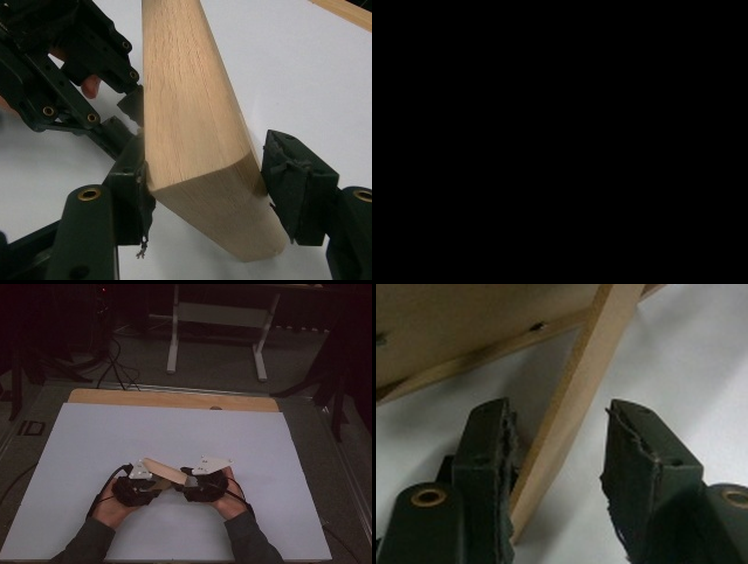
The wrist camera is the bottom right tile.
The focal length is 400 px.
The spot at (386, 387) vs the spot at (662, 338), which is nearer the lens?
Looks like the spot at (386, 387).
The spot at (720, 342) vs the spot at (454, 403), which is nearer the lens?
Looks like the spot at (454, 403).
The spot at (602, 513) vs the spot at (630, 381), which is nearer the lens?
Looks like the spot at (602, 513).
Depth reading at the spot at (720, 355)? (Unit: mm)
The camera is 170 mm from the spot at (720, 355).
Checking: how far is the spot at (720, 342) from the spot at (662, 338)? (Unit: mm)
approx 26 mm
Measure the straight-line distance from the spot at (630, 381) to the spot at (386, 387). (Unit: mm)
Best guess: 88 mm.
